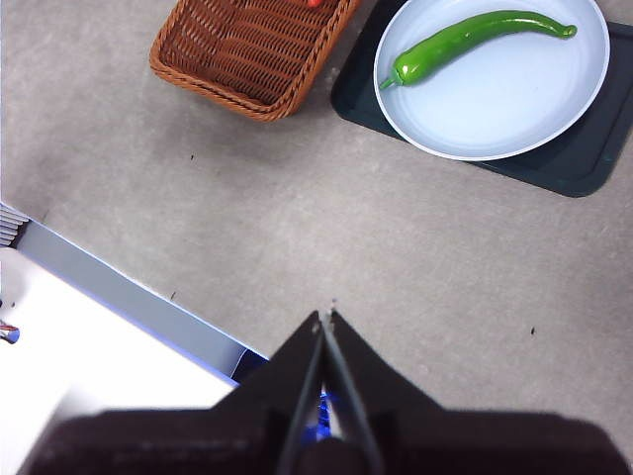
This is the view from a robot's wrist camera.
lens-to-pixel (197, 15) distance (cm) ... 49.9
the pepper at (466, 40) depth estimate (cm) ... 41.1
lens-to-plate at (495, 109) distance (cm) ... 41.0
pixel (288, 155) z-depth (cm) ... 47.2
viewer distance to the basket at (246, 49) (cm) ... 51.1
